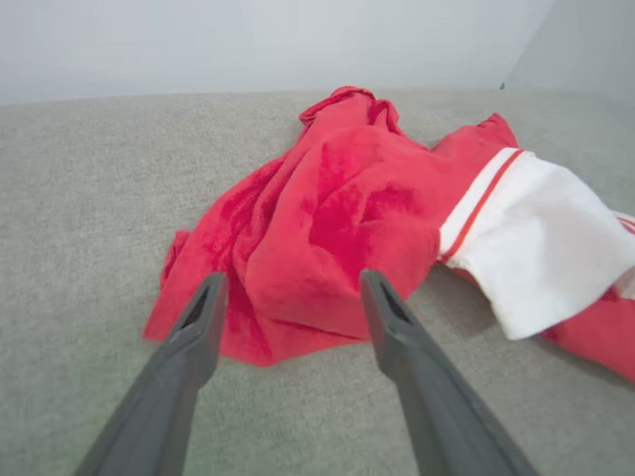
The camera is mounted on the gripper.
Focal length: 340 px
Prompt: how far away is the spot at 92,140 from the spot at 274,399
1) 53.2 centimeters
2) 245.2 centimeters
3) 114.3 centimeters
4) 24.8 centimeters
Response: 4)

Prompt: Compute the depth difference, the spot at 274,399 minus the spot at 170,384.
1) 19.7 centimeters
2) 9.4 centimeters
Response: 2)

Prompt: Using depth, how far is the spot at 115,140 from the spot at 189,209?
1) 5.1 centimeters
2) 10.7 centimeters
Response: 2)

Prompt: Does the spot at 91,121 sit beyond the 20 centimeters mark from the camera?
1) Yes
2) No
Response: 1)

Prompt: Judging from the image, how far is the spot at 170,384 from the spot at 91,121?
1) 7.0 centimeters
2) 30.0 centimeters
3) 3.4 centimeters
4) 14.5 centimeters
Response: 2)

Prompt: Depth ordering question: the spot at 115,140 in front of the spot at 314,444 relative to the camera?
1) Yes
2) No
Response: 2)

